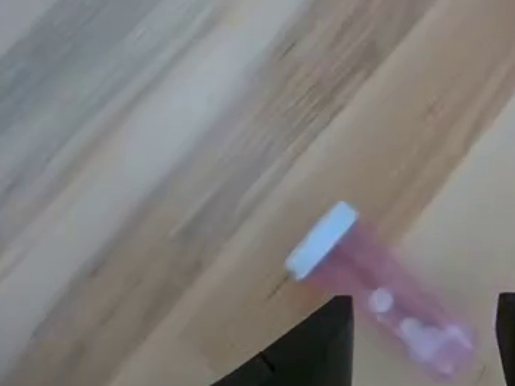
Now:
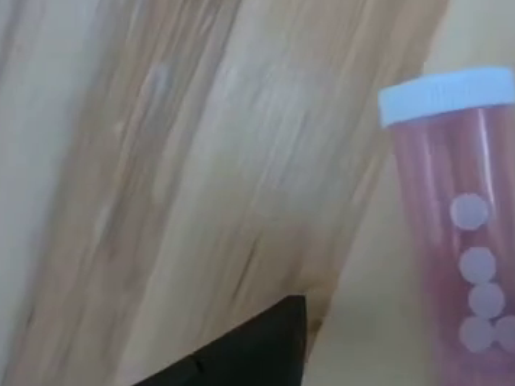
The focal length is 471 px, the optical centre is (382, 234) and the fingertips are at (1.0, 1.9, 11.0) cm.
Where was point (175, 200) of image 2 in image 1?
[246, 219]
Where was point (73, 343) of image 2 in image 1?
[121, 303]
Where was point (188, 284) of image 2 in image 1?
[236, 281]
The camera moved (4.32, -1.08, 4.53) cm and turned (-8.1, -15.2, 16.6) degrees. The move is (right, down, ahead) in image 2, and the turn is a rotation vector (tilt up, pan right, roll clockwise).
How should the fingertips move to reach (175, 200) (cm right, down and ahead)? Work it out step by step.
Same point in image 1: (246, 219)
Lens distortion: small
Without the rotation = (246, 219) rotated by (8.1, 15.2, -16.6) degrees = (364, 175)
Disparity in x = 364 - 175 = 189 px
Pixels from centre = 364 - 382 = -18 px
Depth = (focal length * move right - pixels from centre * move ahead) / disparity = (471 * 4.32 - (-18) * 4.53) / 189 = (2034.72 - (-81.54)) / 189 = 2116.26 / 189 = 11.2 cm
Right of the camera = (x - centre x) * depth / focal length = (175 - 382) * 11.2 / 471 = -4.9 cm
Down from the camera = (y - centre y) * depth / focal length = (200 - 234) * 11.2 / 471 = -0.8 cm
Offset = (right, down, depth) - fingertips = (-4.9, -0.8, 11.2) - (1.0, 1.9, 11.0) = (-5.9, -2.7, 0.2) cm
Between the fingers? no
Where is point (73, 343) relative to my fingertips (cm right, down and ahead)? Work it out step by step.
Same point in image 1: (121, 303)
Lens distortion: small
Without the rotation = (121, 303) rotated by (8.1, 15.2, -16.6) degrees = (285, 280)
Disparity in x = 285 - 73 = 212 px
Pixels from centre = 285 - 382 = -97 px
Depth = (focal length * move right - pixels from centre * move ahead) / disparity = (471 * 4.32 - (-97) * 4.53) / 212 = (2034.72 - (-439.41)) / 212 = 2474.13 / 212 = 11.7 cm
Right of the camera = (x - centre x) * depth / focal length = (73 - 382) * 11.7 / 471 = -7.7 cm
Down from the camera = (y - centre y) * depth / focal length = (343 - 234) * 11.7 / 471 = 2.7 cm
Offset = (right, down, depth) - fingertips = (-7.7, 2.7, 11.7) - (1.0, 1.9, 11.0) = (-8.7, 0.8, 0.7) cm
Between the fingers? no
